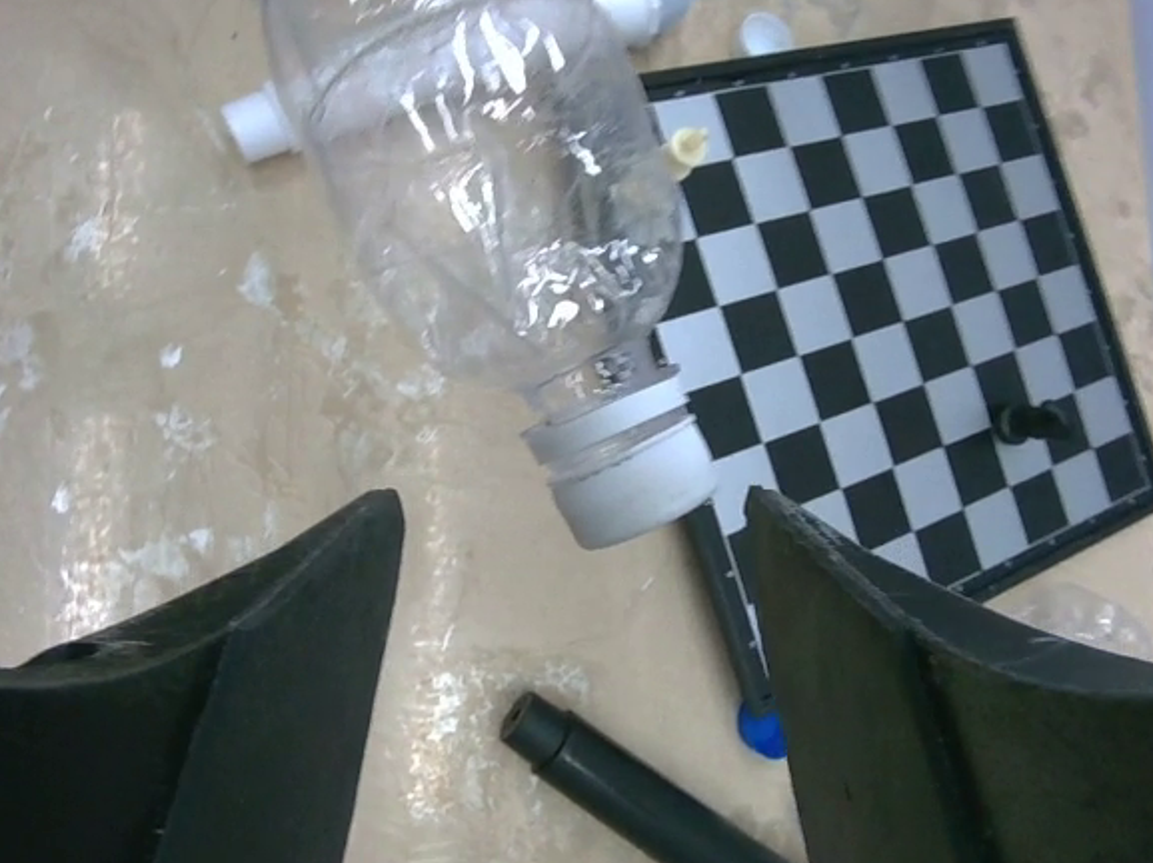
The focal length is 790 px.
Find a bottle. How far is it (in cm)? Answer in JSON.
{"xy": [458, 92], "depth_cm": 12.9}
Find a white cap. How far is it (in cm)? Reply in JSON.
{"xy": [258, 126], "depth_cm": 32.2}
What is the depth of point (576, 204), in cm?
13.1
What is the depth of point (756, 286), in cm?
39.6
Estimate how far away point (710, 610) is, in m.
0.391
